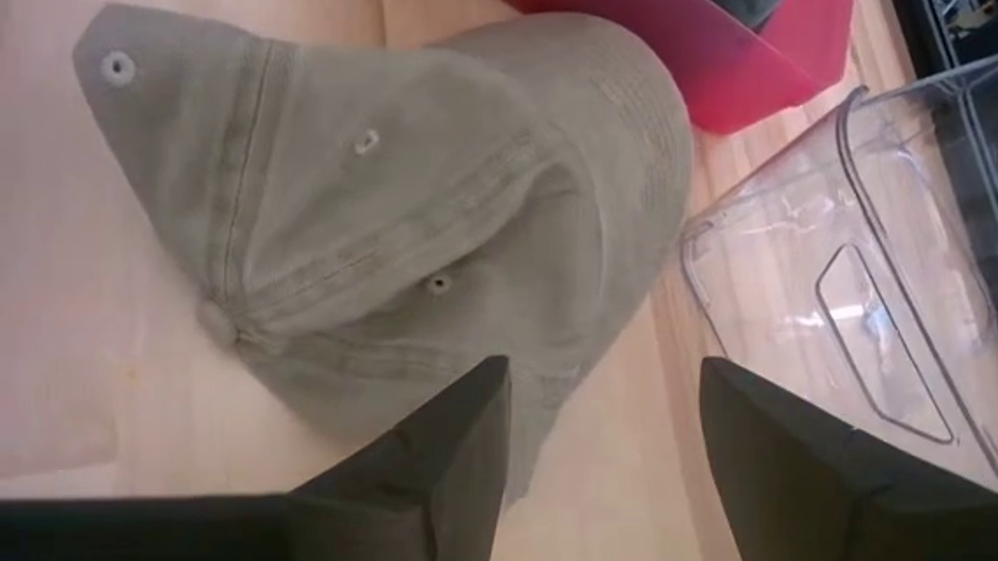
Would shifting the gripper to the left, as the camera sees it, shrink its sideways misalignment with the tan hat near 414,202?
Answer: yes
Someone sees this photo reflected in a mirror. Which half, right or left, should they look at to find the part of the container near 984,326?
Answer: left
